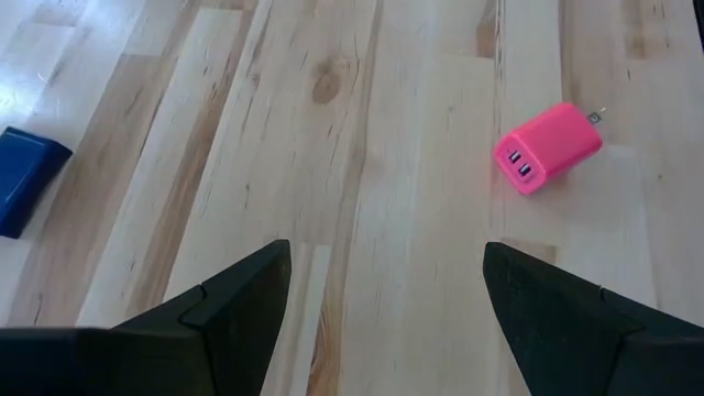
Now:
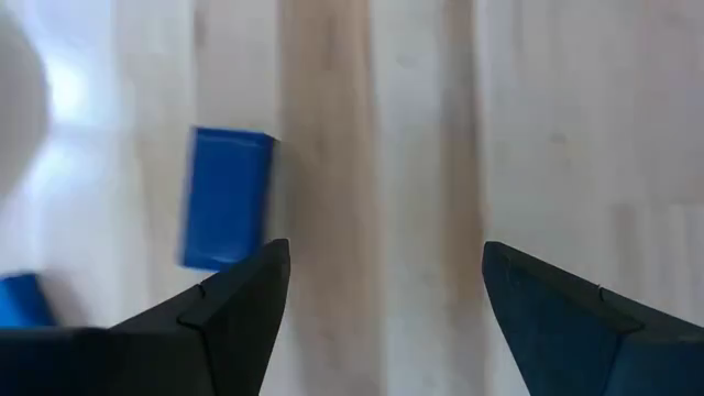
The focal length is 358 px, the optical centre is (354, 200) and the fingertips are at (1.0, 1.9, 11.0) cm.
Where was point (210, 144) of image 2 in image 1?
[11, 138]
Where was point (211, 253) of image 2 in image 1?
out of view
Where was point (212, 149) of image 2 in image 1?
[11, 141]
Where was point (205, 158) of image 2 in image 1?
[3, 146]
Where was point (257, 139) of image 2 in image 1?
[46, 142]
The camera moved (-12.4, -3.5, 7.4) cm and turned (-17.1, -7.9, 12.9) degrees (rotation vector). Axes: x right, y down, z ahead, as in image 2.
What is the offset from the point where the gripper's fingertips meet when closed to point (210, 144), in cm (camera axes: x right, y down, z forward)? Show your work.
Same point in image 1: (11, 138)
Lens distortion: small
With the camera's turn undone = (11, 138) rotated by (17.1, 7.9, -12.9) degrees = (62, 107)
Shift in x = 62 − 210 = -148 px
Pixels from centre = 62 − 354 = -292 px
Depth = (focal length × move right − pixels from centre × move ahead) ÷ shift = (358 × (-12.4) − (-292) × 7.4) ÷ (-148) = (-4439.2 − (-2160.8)) ÷ (-148) = -2278.4 ÷ (-148) = 15.4 cm
Right of the camera = (x − centre x) × depth ÷ focal length = (210 − 354) × 15.4 ÷ 358 = -6.2 cm
Down from the camera = (y − centre y) × depth ÷ focal length = (144 − 200) × 15.4 ÷ 358 = -2.4 cm
Offset = (right, down, depth) − fingertips = (-6.2, -2.4, 15.4) − (1.0, 1.9, 11.0) = (-7.2, -4.3, 4.4) cm
Between the fingers? no
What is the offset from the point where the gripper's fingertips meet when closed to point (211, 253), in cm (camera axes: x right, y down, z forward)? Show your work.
Same point in image 1: out of view, so can't triangulate
Depth ≈ 14.8 cm
Right of the camera = (x − centre x) × depth ÷ focal length = (211 − 354) × 14.8 ÷ 358 = -5.9 cm
Down from the camera = (y − centre y) × depth ÷ focal length = (253 − 200) × 14.8 ÷ 358 = 2.2 cm
Offset = (right, down, depth) − fingertips = (-5.9, 2.2, 14.8) − (1.0, 1.9, 11.0) = (-6.9, 0.3, 3.8) cm
Between the fingers? no
